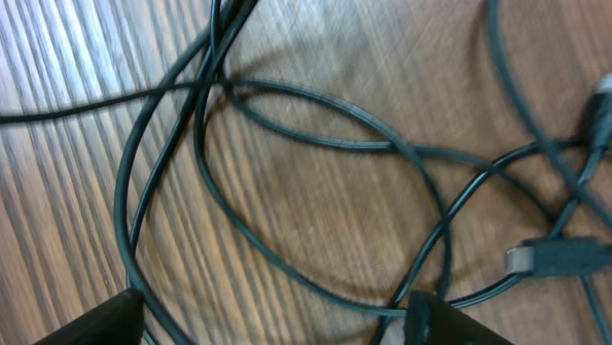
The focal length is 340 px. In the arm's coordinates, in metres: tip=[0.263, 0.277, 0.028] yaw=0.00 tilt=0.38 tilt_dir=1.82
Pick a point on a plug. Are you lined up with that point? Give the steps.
Plug: pixel (569, 256)
Spot straight below the gripper: (290, 264)
Error right in the picture ≈ 0.100 m
Error up in the picture ≈ 0.008 m
Picture right, in the arm's axes = (cos(yaw), sin(yaw)) = (cos(0.00), sin(0.00)) = (1.000, 0.000)
Picture up, in the arm's axes = (-sin(yaw), cos(yaw)) = (0.000, 1.000)
Move = error right * picture right + error up * picture up = 0.100 * (1.000, 0.000) + 0.008 * (0.000, 1.000) = (0.100, 0.008) m
Target = tip + move = (0.263, 0.277) + (0.100, 0.008) = (0.363, 0.285) m
Distance to move = sqrt(0.100^2 + 0.008^2) = 0.100 m
Lined up (within 0.02 m)? 0.100 >= 0.02, so no
